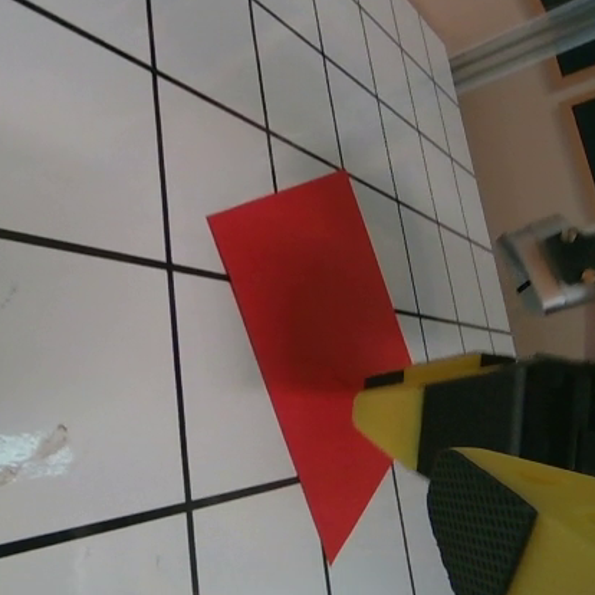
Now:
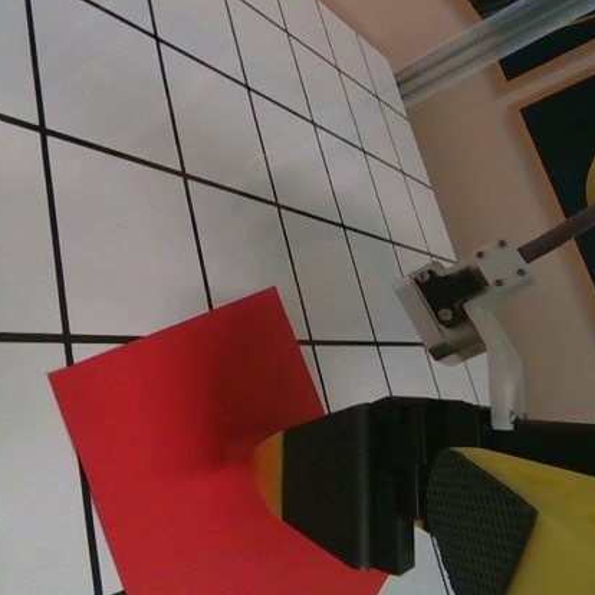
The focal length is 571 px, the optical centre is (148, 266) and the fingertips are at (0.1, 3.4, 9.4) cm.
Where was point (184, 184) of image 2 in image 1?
[267, 139]
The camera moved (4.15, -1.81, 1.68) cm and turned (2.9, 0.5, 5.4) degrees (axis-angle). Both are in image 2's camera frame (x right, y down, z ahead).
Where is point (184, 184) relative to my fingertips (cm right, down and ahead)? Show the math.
In image 1: (267, 139)
Lens distortion: small
Corrected for the turn = (267, 139) rotated by (-2.9, -0.5, -5.4) degrees = (250, 159)
Parallax in x = 250 − 184 = 66 px
Pixels from centre = 250 − 148 = 102 px
Depth = (focal length × move right − pixels from centre × move ahead) ÷ parallax = (571 × 4.15 − 102 × 1.68) ÷ 66 = (2369.65 − 171.36) ÷ 66 = 2198.29 ÷ 66 = 33.3 cm
Right of the camera = (x − centre x) × depth ÷ focal length = (184 − 148) × 33.3 ÷ 571 = 2.1 cm
Down from the camera = (y − centre y) × depth ÷ focal length = (184 − 266) × 33.3 ÷ 571 = -4.8 cm
From the fingertips = (right, down, depth) − fingertips = (2.1, -4.8, 33.3) − (0.1, 3.4, 9.4) = (2.0, -8.2, 23.9) cm
Would closing now pinch that exact spot? no
